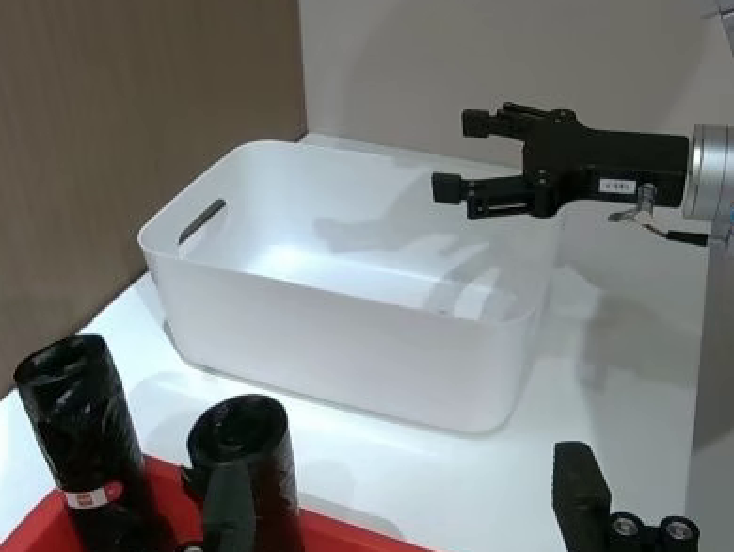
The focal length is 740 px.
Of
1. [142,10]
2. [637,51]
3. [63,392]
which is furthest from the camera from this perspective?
[637,51]

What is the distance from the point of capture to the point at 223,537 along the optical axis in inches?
6.82

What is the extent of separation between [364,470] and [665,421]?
219 millimetres

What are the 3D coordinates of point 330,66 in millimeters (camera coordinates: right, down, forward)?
(-44, -251, 880)

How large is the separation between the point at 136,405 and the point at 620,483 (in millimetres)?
356

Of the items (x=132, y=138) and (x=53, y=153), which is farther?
(x=132, y=138)

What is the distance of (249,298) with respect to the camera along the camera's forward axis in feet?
1.708

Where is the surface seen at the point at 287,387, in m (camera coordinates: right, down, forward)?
(-0.061, 0.084, 0.572)

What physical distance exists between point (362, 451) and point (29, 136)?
335 mm

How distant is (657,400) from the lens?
0.554 m

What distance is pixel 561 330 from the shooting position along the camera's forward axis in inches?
24.53

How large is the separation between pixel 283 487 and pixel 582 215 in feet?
1.720

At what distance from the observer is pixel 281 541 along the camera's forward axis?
36.2cm

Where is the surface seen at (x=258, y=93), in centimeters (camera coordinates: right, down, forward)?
(-12.1, -20.3, 81.7)

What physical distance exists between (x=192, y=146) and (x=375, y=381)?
0.339 meters

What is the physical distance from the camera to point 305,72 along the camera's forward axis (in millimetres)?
899

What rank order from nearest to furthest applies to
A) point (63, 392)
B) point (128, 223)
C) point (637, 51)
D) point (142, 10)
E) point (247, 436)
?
point (247, 436) < point (63, 392) < point (142, 10) < point (128, 223) < point (637, 51)

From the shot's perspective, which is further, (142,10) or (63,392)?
(142,10)

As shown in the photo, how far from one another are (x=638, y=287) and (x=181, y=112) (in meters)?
0.455

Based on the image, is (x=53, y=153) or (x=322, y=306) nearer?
(x=322, y=306)

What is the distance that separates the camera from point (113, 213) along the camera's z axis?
65.1 centimetres

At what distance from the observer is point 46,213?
57.7 cm

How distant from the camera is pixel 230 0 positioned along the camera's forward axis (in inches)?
28.70
